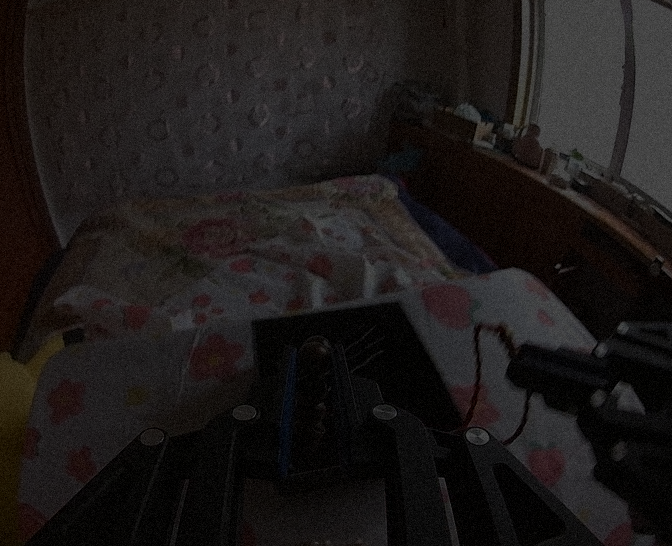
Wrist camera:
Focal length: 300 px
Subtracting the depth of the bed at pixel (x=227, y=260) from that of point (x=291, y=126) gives 95 centimetres.
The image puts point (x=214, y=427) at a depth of 7 centimetres.
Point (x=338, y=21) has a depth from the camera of 143 centimetres.
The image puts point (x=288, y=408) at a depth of 8 centimetres.
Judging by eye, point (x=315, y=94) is 170 centimetres from the camera.
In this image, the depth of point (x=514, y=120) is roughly 149 centimetres.
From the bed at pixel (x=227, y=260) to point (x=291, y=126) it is 132 centimetres.
